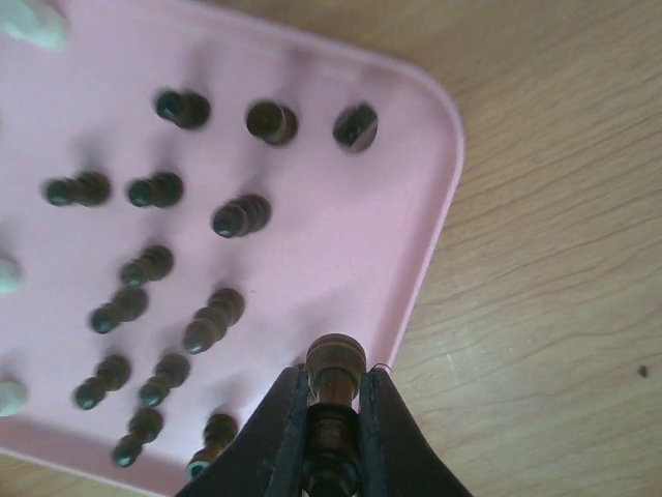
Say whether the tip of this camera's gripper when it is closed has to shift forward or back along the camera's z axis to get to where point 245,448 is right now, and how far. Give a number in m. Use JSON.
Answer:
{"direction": "back", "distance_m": 0.036}

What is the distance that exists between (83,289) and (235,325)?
0.074 meters

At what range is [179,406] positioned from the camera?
201 millimetres

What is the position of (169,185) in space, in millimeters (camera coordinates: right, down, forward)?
(-68, -26, 169)

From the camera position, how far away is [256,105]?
0.458 feet

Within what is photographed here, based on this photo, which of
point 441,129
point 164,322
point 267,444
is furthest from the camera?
point 164,322

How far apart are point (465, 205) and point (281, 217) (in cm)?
8.0

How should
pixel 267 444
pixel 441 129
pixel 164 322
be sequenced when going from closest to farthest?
pixel 267 444, pixel 441 129, pixel 164 322

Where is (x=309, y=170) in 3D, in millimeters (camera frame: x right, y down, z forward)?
(-9, -33, 173)

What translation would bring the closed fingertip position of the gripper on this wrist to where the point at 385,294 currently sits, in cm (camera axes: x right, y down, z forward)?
(2.3, -1.3, 8.8)

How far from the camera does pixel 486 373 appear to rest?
0.627ft

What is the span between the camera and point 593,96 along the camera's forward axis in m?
0.164

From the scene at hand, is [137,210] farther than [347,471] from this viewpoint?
Yes

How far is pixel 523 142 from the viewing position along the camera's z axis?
6.65 inches

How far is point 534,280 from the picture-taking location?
181 millimetres

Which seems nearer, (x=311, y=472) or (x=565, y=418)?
(x=311, y=472)

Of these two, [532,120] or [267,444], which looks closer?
[267,444]

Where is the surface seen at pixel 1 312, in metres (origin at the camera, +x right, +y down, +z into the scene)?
(-0.161, 0.031, 0.195)

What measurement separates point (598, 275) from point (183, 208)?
187 mm

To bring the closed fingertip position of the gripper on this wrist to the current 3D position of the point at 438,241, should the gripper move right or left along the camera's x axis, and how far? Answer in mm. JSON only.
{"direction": "right", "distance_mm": 46}

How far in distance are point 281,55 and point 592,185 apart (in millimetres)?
141

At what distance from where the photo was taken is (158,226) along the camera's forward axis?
182 mm

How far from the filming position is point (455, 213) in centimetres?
17.6

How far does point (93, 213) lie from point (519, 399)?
8.55 inches

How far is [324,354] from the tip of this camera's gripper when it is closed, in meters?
0.013

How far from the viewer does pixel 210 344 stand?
15.4 cm
